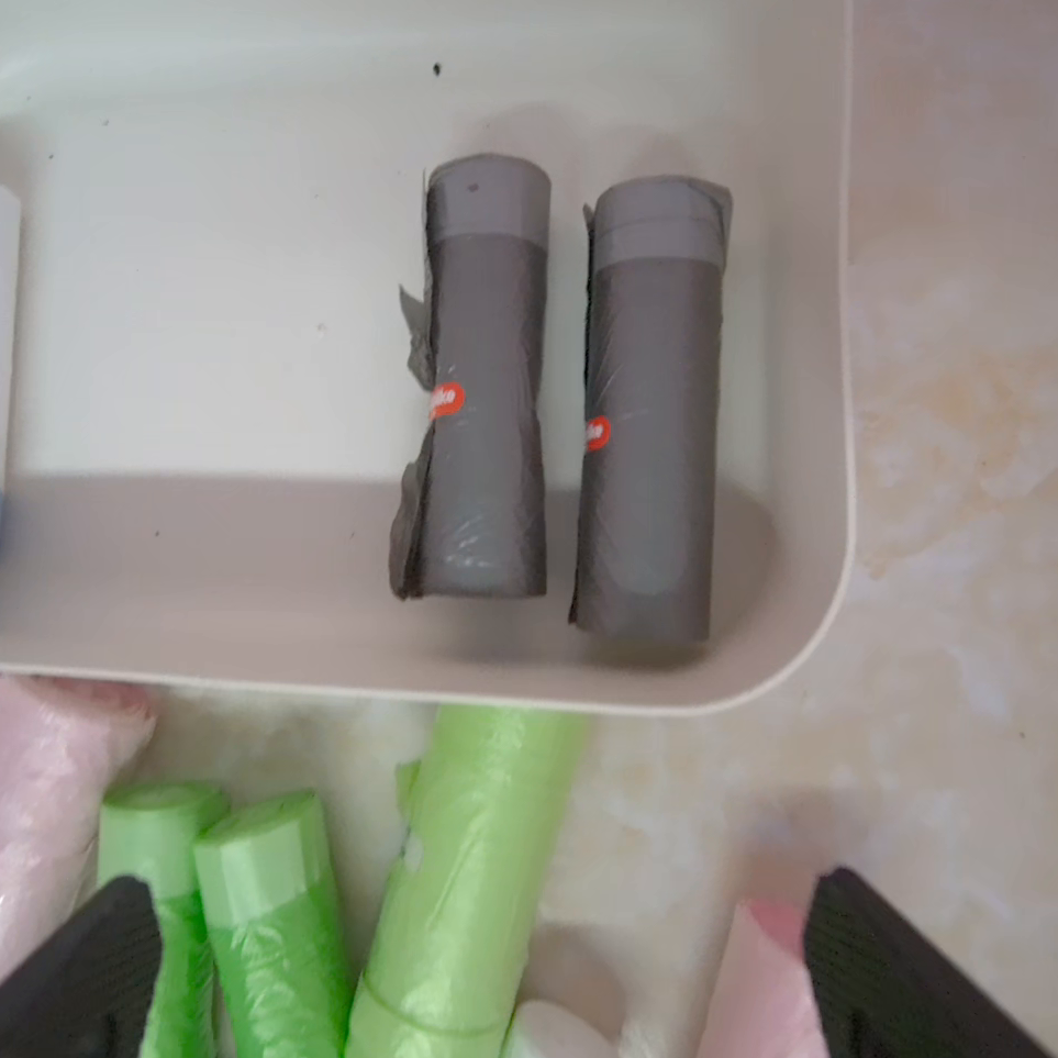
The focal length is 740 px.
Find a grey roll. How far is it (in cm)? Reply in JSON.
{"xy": [656, 222], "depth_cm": 25.3}
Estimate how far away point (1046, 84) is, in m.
0.286
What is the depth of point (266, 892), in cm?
25.0
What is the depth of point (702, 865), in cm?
27.4
